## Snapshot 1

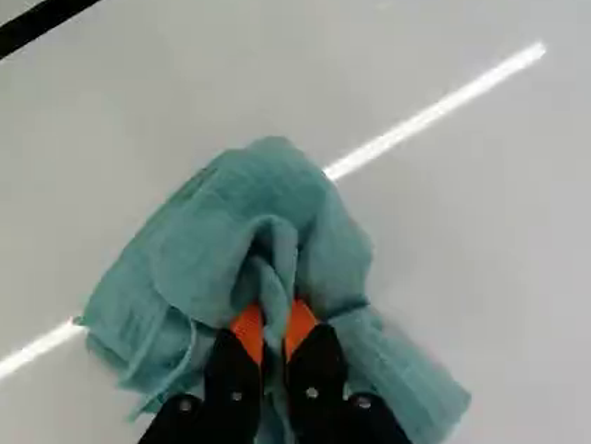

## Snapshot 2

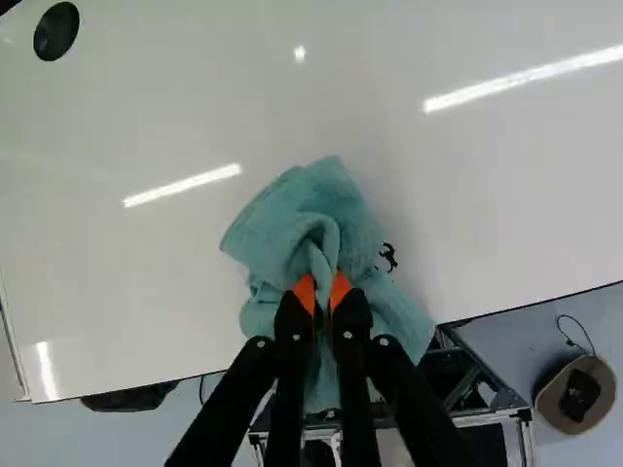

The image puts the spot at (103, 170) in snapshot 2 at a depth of 29 cm.
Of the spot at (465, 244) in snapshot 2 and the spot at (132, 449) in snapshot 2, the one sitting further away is the spot at (132, 449) in snapshot 2.
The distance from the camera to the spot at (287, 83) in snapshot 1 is 27 cm.
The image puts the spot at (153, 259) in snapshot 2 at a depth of 28 cm.
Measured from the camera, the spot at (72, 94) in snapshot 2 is 30 cm away.
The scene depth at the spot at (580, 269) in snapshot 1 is 21 cm.
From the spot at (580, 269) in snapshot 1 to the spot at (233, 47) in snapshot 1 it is 29 cm.
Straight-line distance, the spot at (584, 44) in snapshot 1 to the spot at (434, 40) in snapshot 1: 11 cm.
